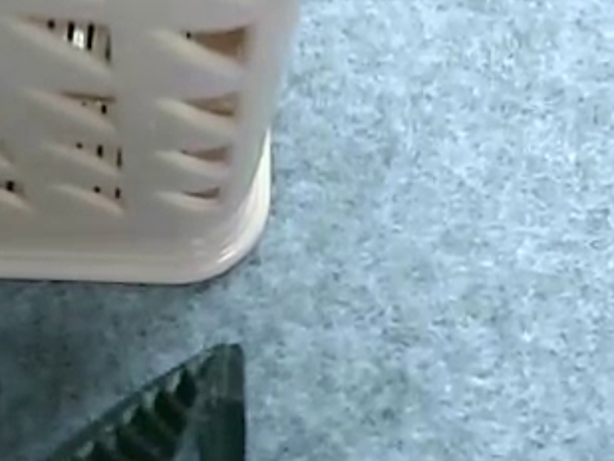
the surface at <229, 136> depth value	126 millimetres.
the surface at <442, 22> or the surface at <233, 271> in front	The surface at <233, 271>.
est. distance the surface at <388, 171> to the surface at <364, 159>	6 millimetres.
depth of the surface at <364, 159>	193 millimetres.
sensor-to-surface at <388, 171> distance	193 millimetres.
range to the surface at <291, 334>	177 millimetres.
